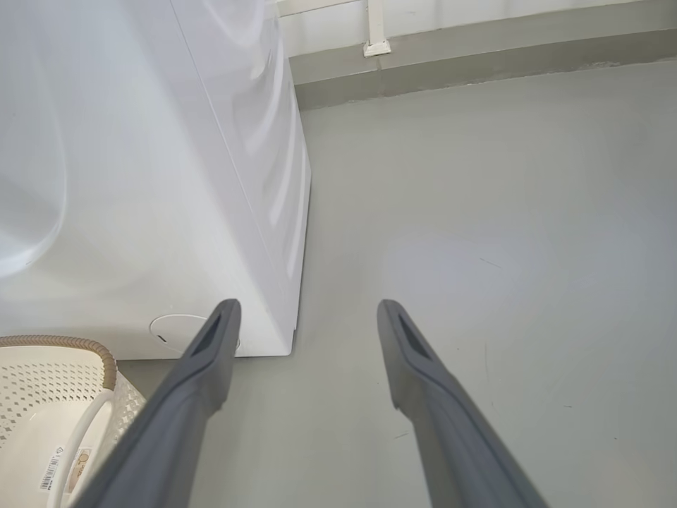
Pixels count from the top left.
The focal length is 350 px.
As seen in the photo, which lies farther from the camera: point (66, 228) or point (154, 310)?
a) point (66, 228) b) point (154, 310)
b)
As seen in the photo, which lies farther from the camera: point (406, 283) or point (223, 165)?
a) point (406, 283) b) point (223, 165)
a)
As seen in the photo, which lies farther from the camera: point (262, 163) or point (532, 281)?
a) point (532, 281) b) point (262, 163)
a)
